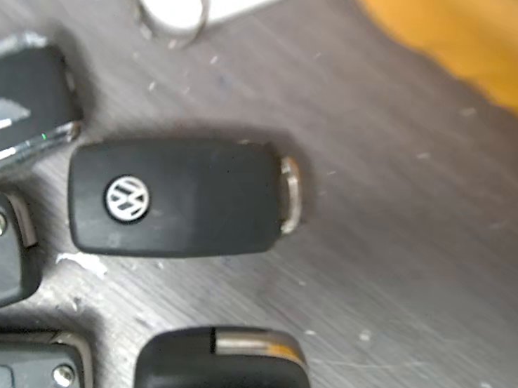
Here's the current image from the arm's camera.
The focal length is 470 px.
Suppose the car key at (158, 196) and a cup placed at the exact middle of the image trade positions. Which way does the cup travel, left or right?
left
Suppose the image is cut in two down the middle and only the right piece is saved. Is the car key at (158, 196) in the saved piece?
no
